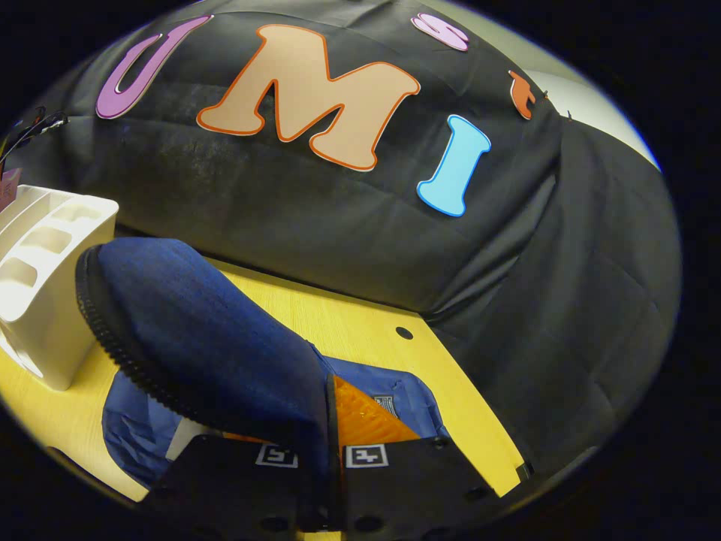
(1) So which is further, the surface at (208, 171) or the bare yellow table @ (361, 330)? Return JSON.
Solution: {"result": "bare yellow table @ (361, 330)"}
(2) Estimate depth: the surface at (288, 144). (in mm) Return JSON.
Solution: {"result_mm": 361}
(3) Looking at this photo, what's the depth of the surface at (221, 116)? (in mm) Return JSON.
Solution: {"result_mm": 275}
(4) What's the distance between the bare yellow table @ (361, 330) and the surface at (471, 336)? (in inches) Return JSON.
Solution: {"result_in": 23.1}
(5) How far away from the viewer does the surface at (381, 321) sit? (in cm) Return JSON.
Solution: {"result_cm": 60.0}
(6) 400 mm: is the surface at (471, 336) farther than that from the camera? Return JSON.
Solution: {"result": true}
